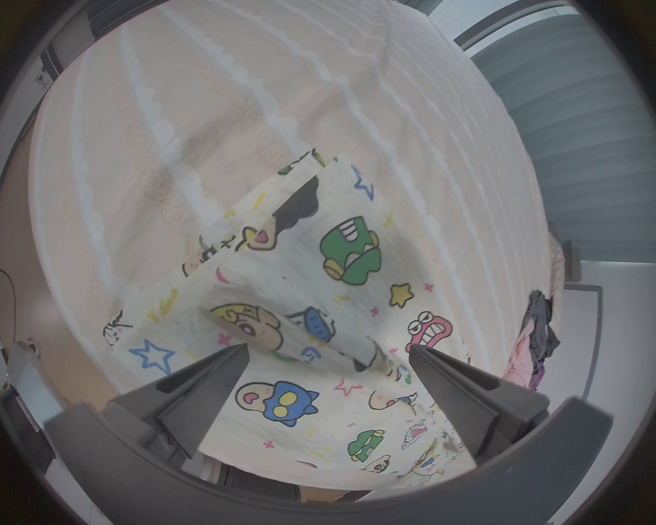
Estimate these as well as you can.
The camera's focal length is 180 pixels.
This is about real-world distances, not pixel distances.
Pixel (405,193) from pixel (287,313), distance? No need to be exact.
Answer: 14 centimetres
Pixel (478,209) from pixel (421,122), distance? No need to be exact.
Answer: 15 centimetres
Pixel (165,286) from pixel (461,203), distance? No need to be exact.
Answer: 30 centimetres
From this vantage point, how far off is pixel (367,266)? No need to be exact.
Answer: About 13 centimetres from the camera.
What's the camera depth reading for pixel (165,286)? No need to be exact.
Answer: It's roughly 8 centimetres from the lens.
